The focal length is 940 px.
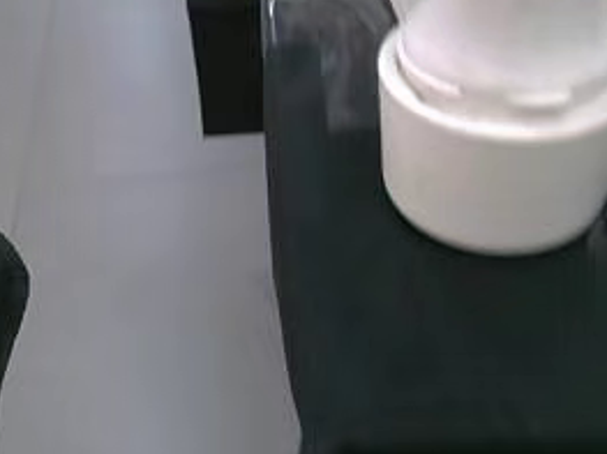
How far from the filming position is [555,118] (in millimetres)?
208

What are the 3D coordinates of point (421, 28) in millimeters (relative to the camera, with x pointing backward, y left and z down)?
(-221, -28, -47)

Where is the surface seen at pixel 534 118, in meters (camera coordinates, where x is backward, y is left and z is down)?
(-0.209, -0.051, -0.024)

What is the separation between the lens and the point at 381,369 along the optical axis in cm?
20.9

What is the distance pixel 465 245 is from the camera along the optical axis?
0.754 feet

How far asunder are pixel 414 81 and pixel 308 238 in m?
0.048

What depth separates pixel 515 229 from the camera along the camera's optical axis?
223 mm

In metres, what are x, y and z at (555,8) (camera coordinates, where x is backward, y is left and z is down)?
(-0.198, -0.053, -0.046)

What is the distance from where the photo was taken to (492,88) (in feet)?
0.688

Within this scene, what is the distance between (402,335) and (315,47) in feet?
0.402

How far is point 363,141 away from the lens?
0.868 ft

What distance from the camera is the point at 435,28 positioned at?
0.708ft

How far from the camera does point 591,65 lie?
0.206 m

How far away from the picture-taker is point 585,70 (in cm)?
20.6
